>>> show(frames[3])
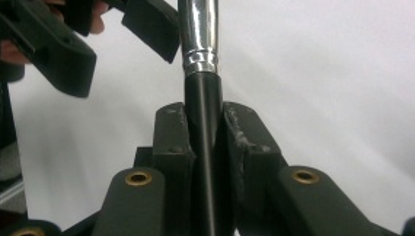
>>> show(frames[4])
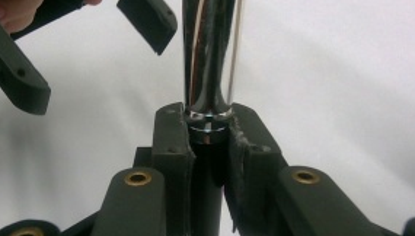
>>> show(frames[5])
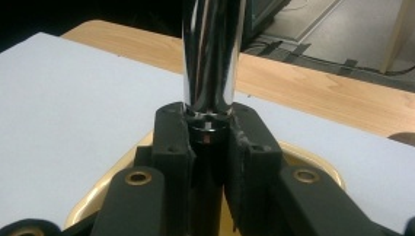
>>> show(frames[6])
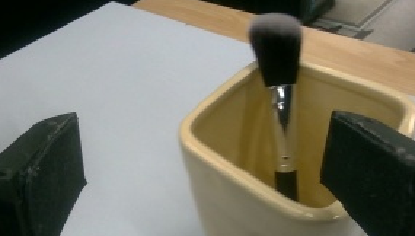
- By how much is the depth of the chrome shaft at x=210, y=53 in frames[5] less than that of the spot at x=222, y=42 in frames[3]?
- 253 millimeters.
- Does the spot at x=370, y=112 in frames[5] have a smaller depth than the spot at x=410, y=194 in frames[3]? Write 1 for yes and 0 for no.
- 0
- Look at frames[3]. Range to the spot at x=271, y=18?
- Approx. 349 millimeters.
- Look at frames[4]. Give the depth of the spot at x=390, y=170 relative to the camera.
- Approx. 181 millimeters.
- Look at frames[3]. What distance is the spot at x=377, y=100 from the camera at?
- Approx. 236 millimeters.
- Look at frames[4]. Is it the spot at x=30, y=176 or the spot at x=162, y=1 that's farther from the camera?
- The spot at x=30, y=176.
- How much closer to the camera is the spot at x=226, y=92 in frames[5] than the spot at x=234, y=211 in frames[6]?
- 40 millimeters.
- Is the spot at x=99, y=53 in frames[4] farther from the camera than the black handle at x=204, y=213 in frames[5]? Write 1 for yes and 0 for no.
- 1
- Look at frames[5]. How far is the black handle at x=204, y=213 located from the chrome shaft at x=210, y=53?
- Approx. 52 millimeters.
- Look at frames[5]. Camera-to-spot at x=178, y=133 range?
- Approx. 92 millimeters.
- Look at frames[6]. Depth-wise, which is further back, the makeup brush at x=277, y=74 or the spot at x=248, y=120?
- The spot at x=248, y=120.
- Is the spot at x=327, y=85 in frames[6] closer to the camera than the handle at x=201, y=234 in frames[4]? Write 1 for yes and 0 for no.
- 0
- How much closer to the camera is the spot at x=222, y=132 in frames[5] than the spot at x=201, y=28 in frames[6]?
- 398 millimeters.
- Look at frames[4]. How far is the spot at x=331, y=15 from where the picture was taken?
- Approx. 301 millimeters.
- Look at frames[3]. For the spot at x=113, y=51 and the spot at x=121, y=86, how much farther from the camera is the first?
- Approx. 56 millimeters.
